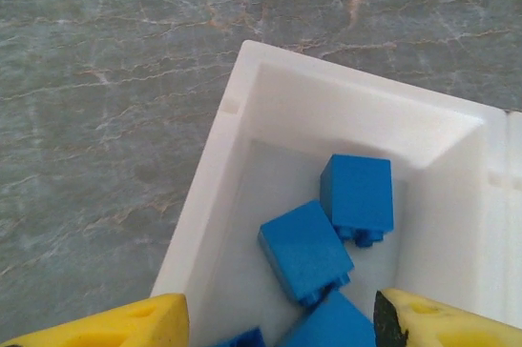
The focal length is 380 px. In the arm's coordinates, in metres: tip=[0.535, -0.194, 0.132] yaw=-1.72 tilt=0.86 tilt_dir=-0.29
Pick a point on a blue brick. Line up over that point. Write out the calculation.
Blue brick: pixel (356, 182)
Where the gripper would land: (248, 320)
Error right in the image ≈ 0.052 m
Error up in the image ≈ 0.065 m
Image right, in the arm's axes = (cos(yaw), sin(yaw)) = (cos(-1.72), sin(-1.72)) = (-0.149, -0.989)
Image up, in the arm's axes = (-sin(yaw), cos(yaw)) = (0.989, -0.149)
Move = error right × image right + error up × image up = 0.052 × (-0.149, -0.989) + 0.065 × (0.989, -0.149) = (0.057, -0.061) m
Target = tip + move = (0.535, -0.194) + (0.057, -0.061) = (0.592, -0.255) m
Distance to move = √(0.057² + (-0.061)²) = 0.083 m
Lined up before the move (within 0.02 m)? 0.083 ≥ 0.02, so no
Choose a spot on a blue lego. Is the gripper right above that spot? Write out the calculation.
Blue lego: pixel (311, 263)
Where the gripper would land: (248, 320)
Error right in the image ≈ 0.027 m
Error up in the image ≈ 0.024 m
Image right, in the arm's axes = (cos(yaw), sin(yaw)) = (cos(-1.72), sin(-1.72)) = (-0.149, -0.989)
Image up, in the arm's axes = (-sin(yaw), cos(yaw)) = (0.989, -0.149)
Move = error right × image right + error up × image up = 0.027 × (-0.149, -0.989) + 0.024 × (0.989, -0.149) = (0.020, -0.030) m
Target = tip + move = (0.535, -0.194) + (0.020, -0.030) = (0.555, -0.224) m
Distance to move = √(0.020² + (-0.030)²) = 0.036 m
Lined up (within 0.02 m)? 0.036 ≥ 0.02, so no
